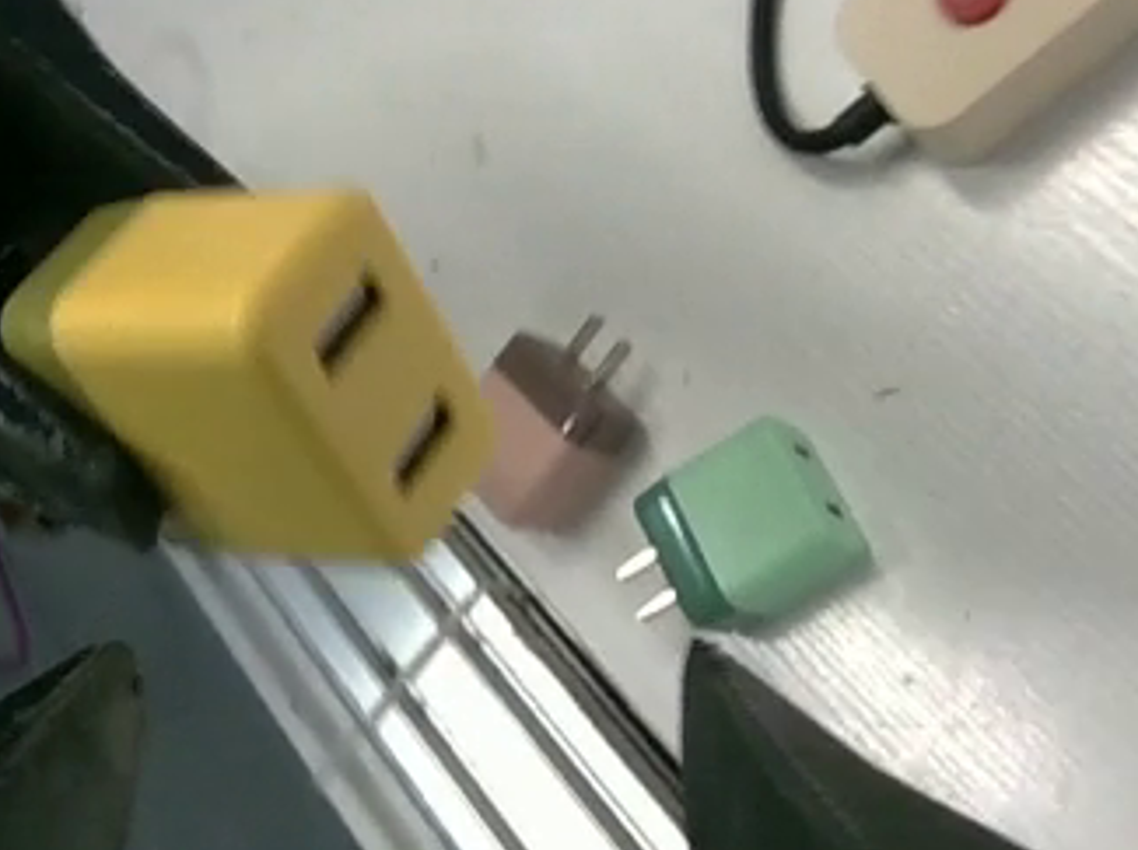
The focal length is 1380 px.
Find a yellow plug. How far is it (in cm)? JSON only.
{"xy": [257, 337], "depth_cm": 13.6}
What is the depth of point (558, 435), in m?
0.38
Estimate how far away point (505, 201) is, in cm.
44.0
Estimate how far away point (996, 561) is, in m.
0.33
